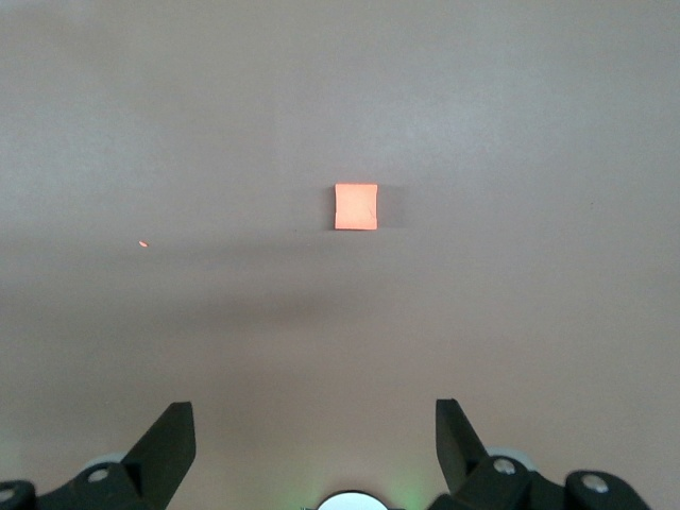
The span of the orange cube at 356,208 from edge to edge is 5.6 cm.
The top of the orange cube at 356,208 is 5.4 cm above the work surface.
